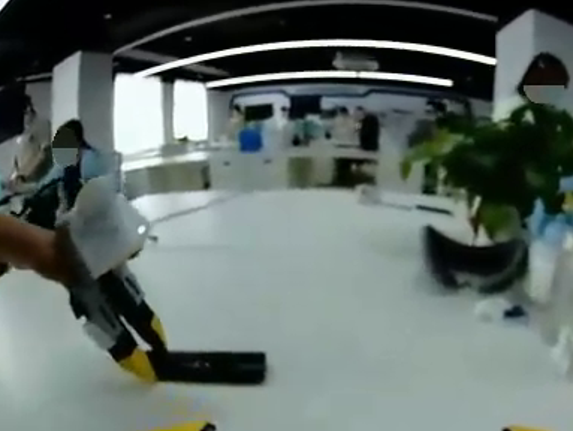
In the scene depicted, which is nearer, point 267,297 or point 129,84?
point 267,297

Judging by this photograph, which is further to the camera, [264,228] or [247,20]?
[247,20]

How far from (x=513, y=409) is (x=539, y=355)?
106 millimetres

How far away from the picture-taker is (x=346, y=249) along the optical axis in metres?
0.605

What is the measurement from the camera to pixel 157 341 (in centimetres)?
31.8

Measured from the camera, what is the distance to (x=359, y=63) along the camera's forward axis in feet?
15.516

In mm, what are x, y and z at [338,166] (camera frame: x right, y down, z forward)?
(636, -618, 3919)

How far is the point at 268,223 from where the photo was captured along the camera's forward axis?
0.789 m

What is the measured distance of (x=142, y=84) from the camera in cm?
474.7

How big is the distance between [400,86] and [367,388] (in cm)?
525.9

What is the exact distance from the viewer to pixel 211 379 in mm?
286

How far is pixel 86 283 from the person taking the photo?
24.1 centimetres

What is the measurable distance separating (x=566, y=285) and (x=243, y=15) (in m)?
4.632

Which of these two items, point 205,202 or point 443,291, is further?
point 205,202

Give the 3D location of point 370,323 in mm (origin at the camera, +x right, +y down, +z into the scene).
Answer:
(102, 133, 364)

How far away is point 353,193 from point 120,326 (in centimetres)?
94.8

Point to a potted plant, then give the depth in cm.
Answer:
[509, 168], 39.8 cm

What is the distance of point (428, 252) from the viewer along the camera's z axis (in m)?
0.430
